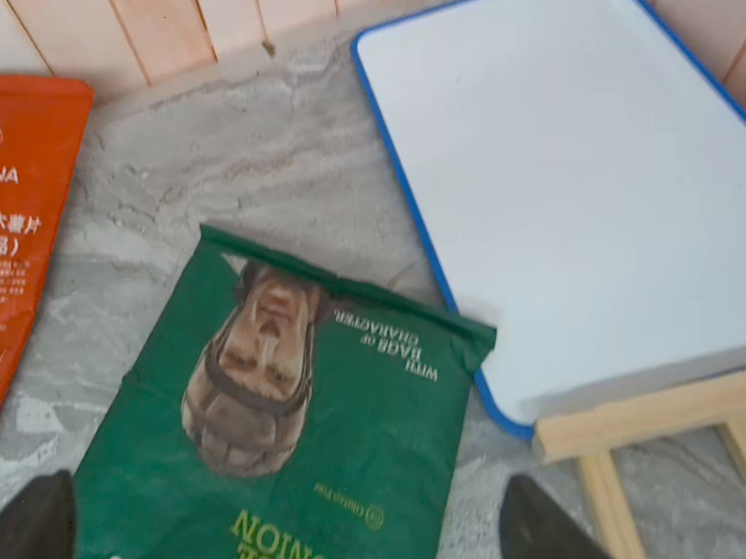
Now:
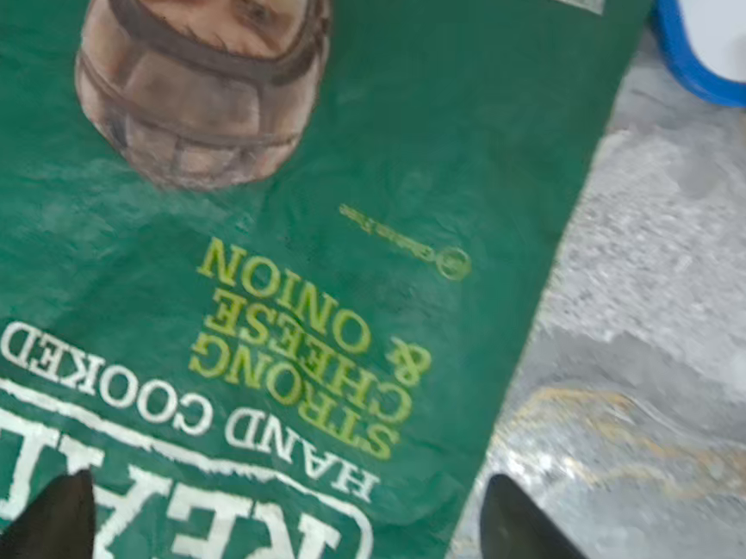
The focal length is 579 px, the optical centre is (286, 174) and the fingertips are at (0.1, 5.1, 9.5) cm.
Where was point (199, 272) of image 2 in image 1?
[230, 531]
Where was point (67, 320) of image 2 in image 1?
[147, 557]
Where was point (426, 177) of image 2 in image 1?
[358, 462]
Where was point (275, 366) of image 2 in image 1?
out of view
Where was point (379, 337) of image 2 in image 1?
out of view
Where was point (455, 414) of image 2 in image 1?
out of view
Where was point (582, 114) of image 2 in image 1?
[440, 433]
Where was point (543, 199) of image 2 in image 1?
[424, 483]
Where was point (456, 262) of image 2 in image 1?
[376, 516]
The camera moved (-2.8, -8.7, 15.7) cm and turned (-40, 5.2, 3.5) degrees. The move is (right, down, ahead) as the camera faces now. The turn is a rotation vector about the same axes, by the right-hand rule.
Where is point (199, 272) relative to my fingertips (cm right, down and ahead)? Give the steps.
In image 1: (230, 531)
Lens distortion: small, but non-square pixels can throw off triangulation
Depth by eye ~ 18.3 cm
Right of the camera ~ -2.7 cm
Down from the camera ~ 2.9 cm
From the fingertips = (right, down, depth) - fingertips = (-2.7, 2.9, 18.3) - (0.1, 5.1, 9.5) = (-2.8, -2.2, 8.8) cm
Would the fingertips close on that exact spot? no
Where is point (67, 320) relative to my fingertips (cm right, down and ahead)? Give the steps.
In image 1: (147, 557)
Lens distortion: small, but non-square pixels can throw off triangulation
Depth by eye ~ 18.6 cm
Right of the camera ~ -7.0 cm
Down from the camera ~ 4.4 cm
From the fingertips = (right, down, depth) - fingertips = (-7.0, 4.4, 18.6) - (0.1, 5.1, 9.5) = (-7.1, -0.7, 9.1) cm
Would the fingertips close on that exact spot? no
